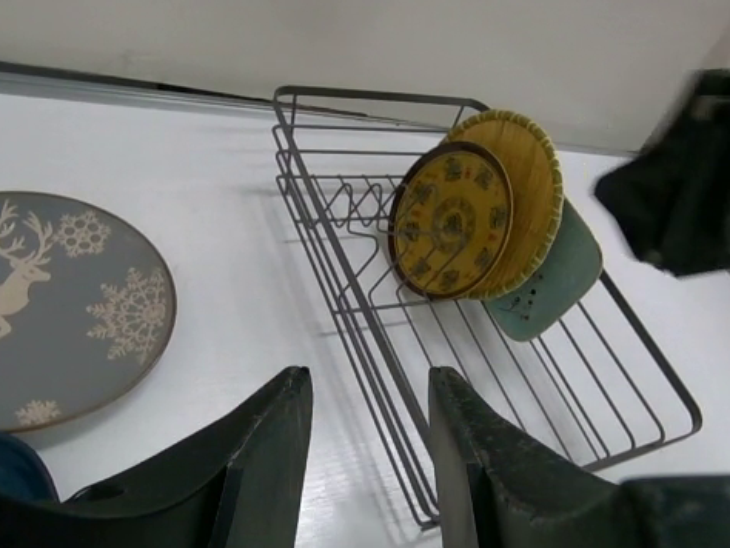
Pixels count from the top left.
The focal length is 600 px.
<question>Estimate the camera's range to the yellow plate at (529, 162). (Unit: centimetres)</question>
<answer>52 centimetres</answer>
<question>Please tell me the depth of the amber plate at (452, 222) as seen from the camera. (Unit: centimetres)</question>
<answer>57 centimetres</answer>
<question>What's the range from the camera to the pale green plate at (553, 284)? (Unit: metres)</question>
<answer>0.52 metres</answer>
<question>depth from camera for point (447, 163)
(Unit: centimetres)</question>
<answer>58 centimetres</answer>
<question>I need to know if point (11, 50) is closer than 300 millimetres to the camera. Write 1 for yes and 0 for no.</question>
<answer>0</answer>
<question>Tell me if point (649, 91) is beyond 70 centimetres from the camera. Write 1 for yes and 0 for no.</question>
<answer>1</answer>
